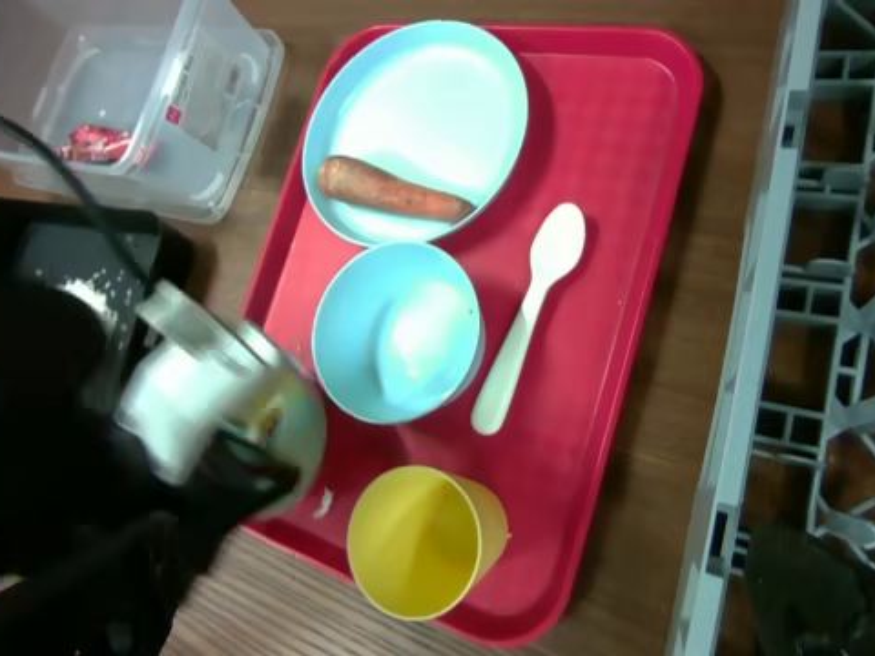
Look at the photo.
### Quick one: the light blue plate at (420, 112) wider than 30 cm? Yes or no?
no

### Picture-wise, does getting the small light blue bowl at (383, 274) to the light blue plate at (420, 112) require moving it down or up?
up

